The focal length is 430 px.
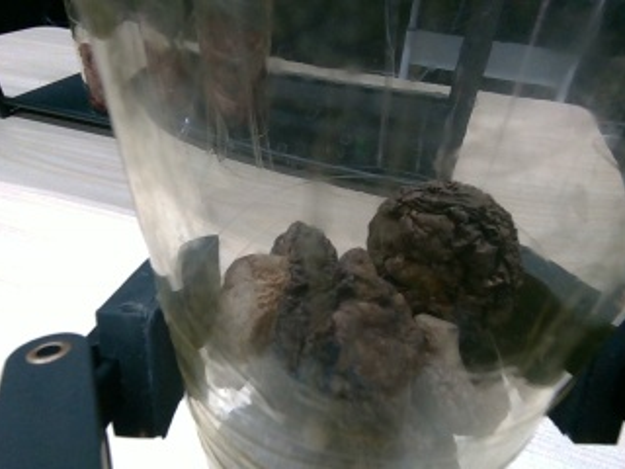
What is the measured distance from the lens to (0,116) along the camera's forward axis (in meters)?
0.372

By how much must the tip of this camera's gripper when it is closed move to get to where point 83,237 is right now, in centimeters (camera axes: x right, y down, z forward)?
(-14.4, -0.5, 13.8)

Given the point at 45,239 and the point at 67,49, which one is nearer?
the point at 45,239

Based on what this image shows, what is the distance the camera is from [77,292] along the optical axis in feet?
0.707

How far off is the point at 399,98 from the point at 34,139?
39.3 centimetres

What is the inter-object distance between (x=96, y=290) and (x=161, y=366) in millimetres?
168

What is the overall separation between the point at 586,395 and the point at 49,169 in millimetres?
346

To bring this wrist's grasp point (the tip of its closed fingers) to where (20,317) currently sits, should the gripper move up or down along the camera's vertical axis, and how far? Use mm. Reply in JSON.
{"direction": "down", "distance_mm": 33}

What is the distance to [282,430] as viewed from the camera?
0.063m

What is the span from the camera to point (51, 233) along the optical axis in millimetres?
252

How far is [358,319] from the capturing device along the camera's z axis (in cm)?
5.1

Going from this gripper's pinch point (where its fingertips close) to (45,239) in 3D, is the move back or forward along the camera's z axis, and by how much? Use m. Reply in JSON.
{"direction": "forward", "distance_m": 0.135}

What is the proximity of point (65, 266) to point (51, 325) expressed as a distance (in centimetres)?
4.2

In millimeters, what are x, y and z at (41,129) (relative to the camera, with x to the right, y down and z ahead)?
(-233, -90, 360)

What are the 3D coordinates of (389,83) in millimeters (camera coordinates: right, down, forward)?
(7, -13, 38)

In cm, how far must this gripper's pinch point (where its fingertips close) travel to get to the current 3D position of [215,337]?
5.8

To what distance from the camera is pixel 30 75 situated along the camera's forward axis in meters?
0.465

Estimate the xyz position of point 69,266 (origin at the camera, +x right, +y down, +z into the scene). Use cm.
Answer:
(-13.3, 1.8, 23.0)

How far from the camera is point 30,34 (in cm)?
60.3

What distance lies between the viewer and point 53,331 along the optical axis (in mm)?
195

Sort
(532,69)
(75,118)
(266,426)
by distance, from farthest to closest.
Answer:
1. (75,118)
2. (266,426)
3. (532,69)

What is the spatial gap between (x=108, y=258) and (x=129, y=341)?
0.188 meters

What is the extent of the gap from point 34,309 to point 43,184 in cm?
12.5

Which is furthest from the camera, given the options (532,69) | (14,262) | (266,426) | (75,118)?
(75,118)

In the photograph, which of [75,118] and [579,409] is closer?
[579,409]

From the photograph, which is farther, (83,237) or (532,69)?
(83,237)

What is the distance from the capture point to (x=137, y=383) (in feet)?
0.232
